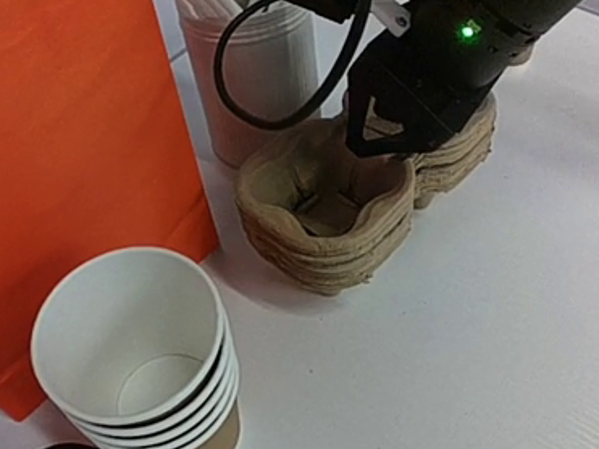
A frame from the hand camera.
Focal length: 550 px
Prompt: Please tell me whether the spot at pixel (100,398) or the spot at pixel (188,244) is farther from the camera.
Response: The spot at pixel (188,244)

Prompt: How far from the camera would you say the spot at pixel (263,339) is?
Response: 37.8cm

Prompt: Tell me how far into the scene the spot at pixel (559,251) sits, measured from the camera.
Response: 40.3cm

